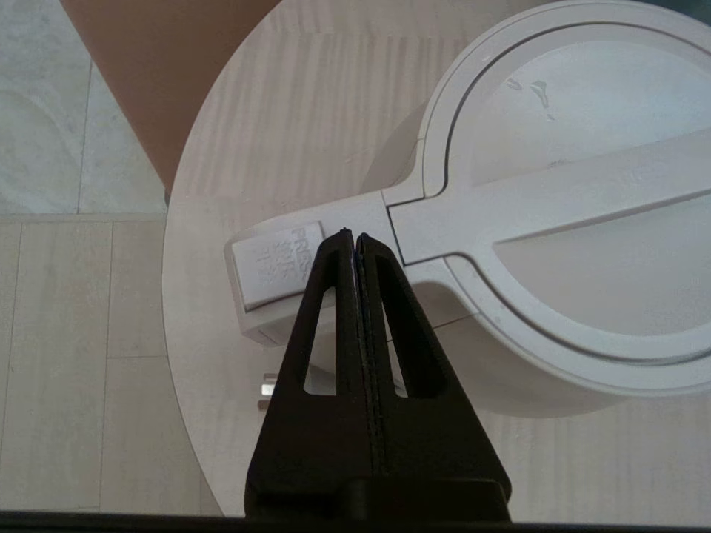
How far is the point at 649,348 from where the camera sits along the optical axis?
0.15 metres

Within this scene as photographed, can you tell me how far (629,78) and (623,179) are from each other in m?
0.04

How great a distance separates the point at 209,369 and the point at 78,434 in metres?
0.87

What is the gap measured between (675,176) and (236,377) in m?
0.24

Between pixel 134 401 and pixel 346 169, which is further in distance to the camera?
pixel 134 401

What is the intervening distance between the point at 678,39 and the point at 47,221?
3.859 feet

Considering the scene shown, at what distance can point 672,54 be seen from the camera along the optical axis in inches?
6.77

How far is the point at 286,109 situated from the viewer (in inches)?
13.41

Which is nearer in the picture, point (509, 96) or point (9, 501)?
point (509, 96)

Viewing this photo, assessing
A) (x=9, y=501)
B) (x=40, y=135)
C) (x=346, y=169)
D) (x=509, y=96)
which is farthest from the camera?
(x=40, y=135)

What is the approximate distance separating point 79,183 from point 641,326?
1.18 m

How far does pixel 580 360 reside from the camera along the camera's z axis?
0.14m

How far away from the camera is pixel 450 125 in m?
0.16

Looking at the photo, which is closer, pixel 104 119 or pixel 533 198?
pixel 533 198

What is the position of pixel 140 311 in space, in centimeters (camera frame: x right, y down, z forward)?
(-47.3, 9.8, 101.9)

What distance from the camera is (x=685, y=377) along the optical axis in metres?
0.15

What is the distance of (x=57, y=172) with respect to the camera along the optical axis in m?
1.06

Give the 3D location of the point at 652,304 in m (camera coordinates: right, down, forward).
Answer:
(0.087, 0.011, 0.150)

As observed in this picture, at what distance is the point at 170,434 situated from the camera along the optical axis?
97.7 cm

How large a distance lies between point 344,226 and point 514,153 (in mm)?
61

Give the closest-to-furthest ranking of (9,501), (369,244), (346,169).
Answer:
1. (369,244)
2. (346,169)
3. (9,501)

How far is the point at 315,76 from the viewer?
35.1cm

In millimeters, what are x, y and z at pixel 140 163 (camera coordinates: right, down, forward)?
(-508, -245, 1097)
